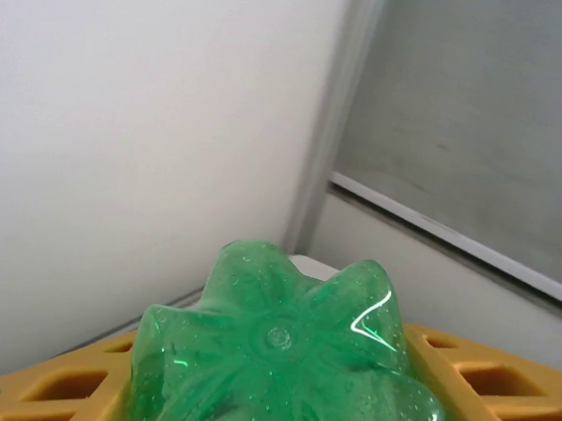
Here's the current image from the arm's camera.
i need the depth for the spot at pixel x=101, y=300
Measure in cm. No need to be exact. 66 cm
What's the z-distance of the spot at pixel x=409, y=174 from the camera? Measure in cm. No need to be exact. 86 cm
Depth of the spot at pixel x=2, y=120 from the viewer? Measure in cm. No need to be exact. 42 cm
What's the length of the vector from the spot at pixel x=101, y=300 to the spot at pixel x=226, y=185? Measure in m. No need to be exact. 0.30 m
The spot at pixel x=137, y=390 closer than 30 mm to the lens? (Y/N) N
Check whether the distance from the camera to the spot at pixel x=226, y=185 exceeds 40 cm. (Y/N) Y
